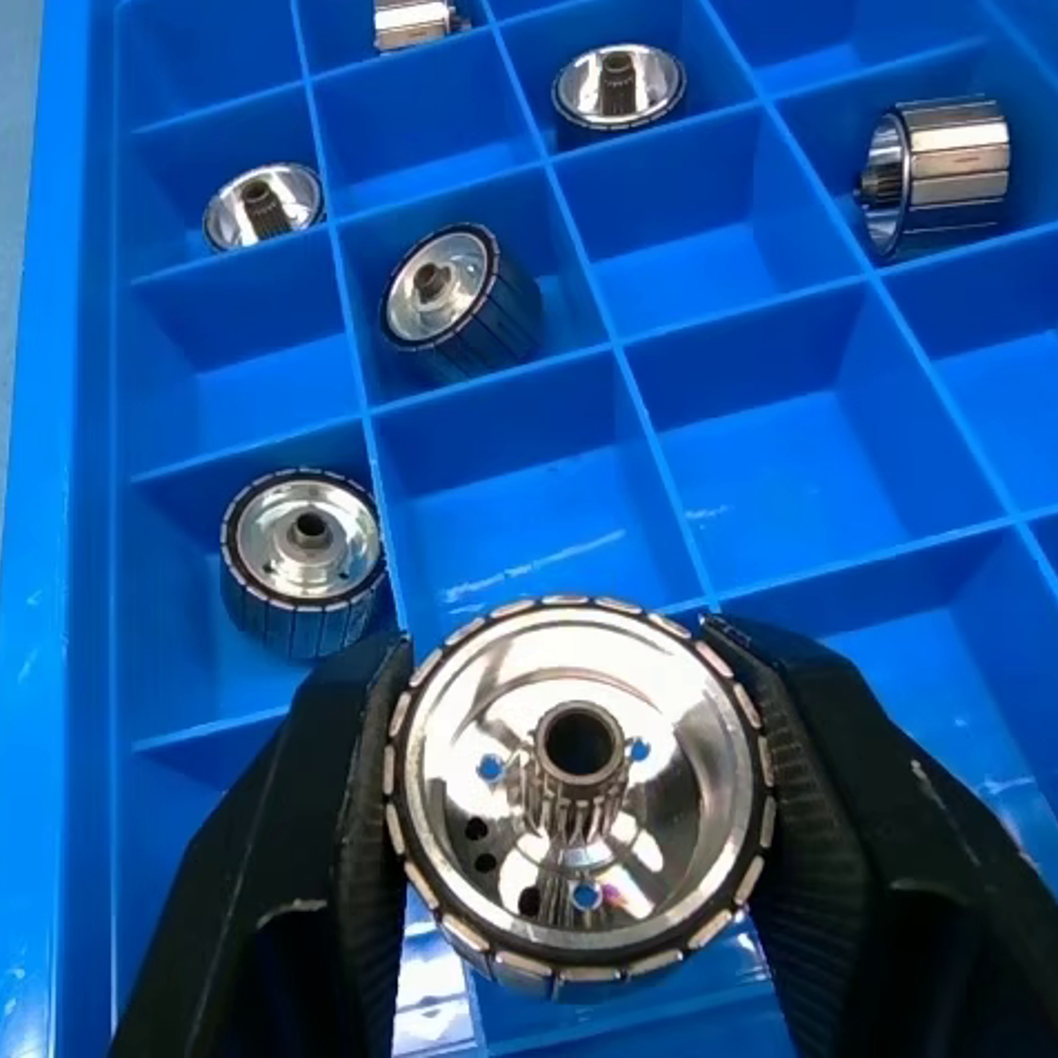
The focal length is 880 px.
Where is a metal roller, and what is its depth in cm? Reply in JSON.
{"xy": [930, 190], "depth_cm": 18.0}
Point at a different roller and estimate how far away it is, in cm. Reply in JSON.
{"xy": [581, 814], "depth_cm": 8.0}
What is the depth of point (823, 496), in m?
0.183
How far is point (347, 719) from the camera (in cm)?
8.1
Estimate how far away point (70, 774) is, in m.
0.119
